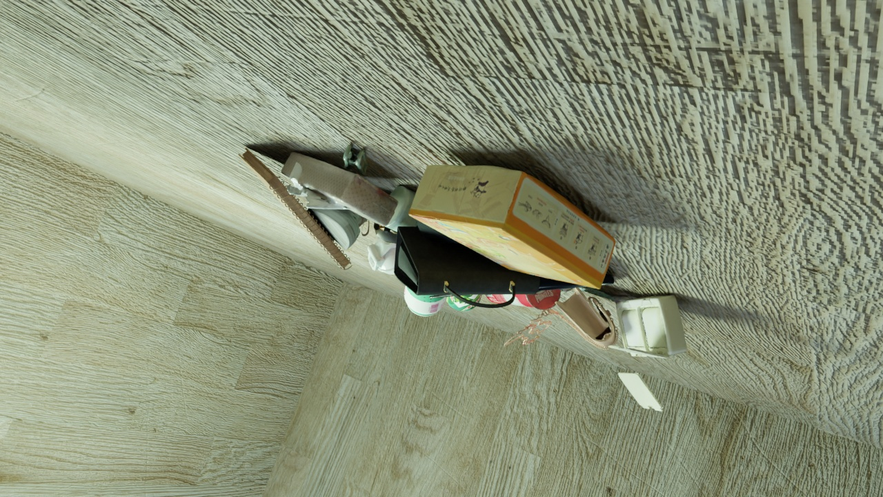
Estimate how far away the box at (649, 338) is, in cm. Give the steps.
Edges: (647, 297), (647, 409)
Real size ≈ 18.4 cm
Apparent size = 409 - 297 = 112 px
Focal length ≈ 630 px
Depth = focal length * real size / apparent size = 630 * 18.4 / 112 = 103.5 cm
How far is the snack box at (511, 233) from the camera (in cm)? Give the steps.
Edges: (423, 174), (607, 272)
Real size ≈ 23.7 cm
Apparent size = sqrt((607 - 423)^2 + (272 - 174)^2) = 208 px
Depth = focal length * real size / apparent size = 630 * 23.7 / 208 = 71.8 cm
